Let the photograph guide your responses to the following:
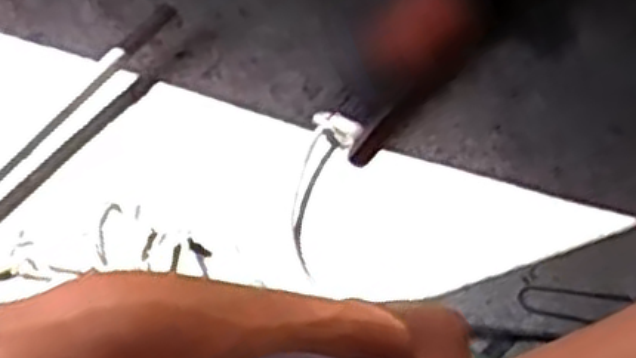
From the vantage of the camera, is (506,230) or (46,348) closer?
(46,348)

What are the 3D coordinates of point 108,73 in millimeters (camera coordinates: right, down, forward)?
(-213, -108, 1049)

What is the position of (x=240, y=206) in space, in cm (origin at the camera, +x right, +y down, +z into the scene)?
(-7.8, 2.8, 101.4)

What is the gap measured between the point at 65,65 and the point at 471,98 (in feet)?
1.399

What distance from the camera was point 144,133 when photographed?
3.481ft

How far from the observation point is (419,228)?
3.296ft

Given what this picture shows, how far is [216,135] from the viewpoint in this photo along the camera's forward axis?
1.057 meters

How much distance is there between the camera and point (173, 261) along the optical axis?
0.947 meters

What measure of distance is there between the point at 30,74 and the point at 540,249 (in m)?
0.557

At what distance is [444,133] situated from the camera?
40.98 inches

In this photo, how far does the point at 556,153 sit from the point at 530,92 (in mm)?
87

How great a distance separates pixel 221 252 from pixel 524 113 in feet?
1.188

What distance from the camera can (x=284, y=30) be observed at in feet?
3.690

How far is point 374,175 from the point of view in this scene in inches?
40.05

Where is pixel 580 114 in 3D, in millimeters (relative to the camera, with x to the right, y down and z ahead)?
(287, -71, 1059)

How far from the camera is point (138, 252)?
38.05 inches

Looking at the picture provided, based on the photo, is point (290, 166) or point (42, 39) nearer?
point (290, 166)

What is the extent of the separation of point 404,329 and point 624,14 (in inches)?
23.75

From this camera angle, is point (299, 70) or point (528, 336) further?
point (299, 70)

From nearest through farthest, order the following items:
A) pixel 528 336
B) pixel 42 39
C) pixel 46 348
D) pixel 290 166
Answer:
pixel 46 348, pixel 528 336, pixel 290 166, pixel 42 39

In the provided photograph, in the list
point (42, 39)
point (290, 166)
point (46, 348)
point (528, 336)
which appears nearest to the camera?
point (46, 348)

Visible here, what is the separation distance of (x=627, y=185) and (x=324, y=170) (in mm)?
315

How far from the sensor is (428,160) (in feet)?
3.391
